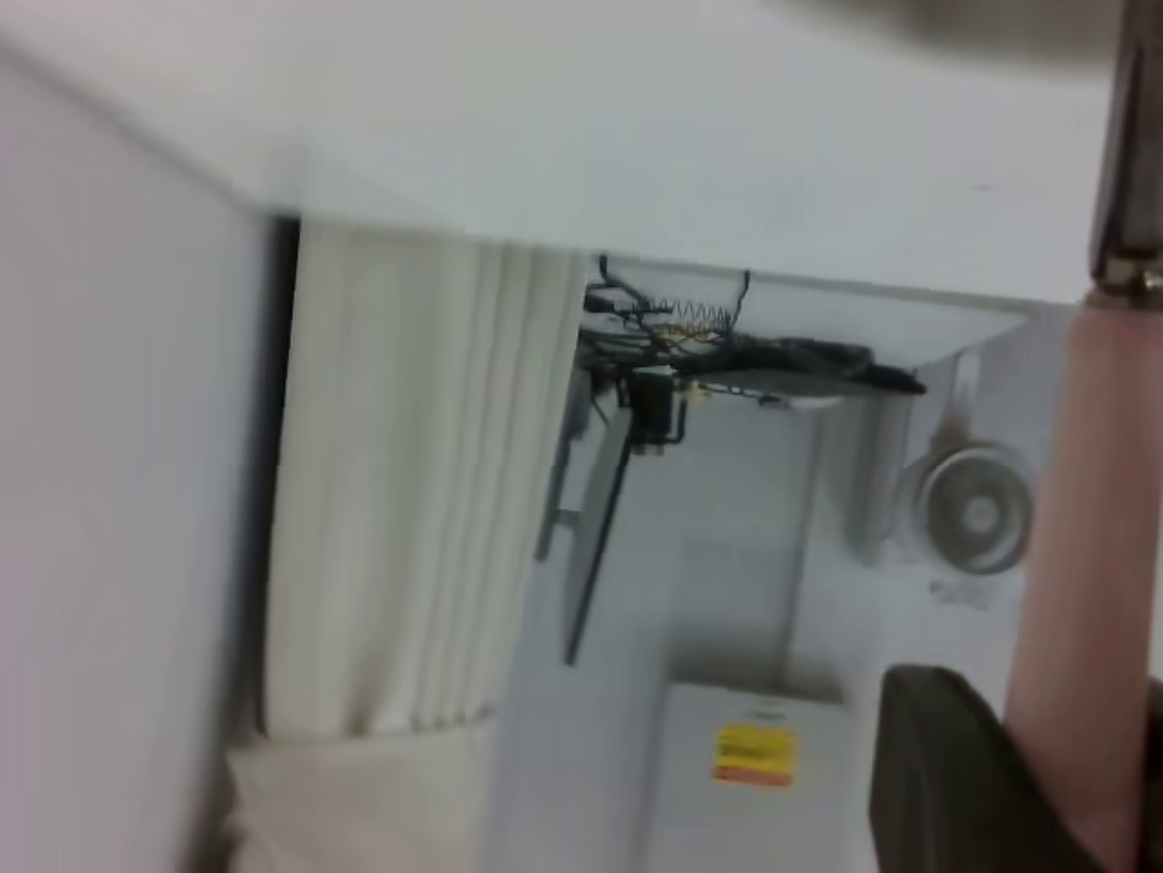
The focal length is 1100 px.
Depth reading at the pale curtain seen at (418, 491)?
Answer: Depth: 0.67 m.
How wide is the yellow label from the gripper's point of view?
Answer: roughly 0.16 m
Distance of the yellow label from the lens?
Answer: 2.25 m.
